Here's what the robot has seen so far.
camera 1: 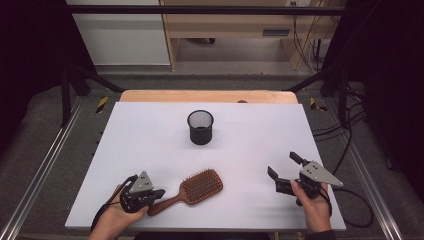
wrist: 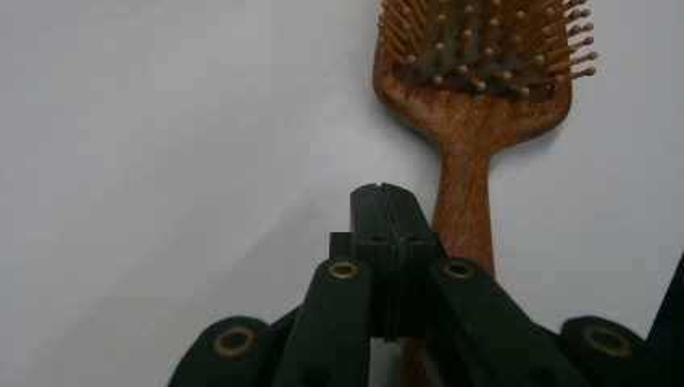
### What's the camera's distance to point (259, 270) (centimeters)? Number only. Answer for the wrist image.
12.4

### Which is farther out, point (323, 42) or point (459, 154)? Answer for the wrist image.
point (323, 42)

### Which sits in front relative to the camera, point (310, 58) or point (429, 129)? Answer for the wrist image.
point (429, 129)

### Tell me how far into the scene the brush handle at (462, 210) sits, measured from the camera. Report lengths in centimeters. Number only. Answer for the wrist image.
11.5

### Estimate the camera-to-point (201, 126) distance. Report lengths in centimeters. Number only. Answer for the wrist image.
15.0

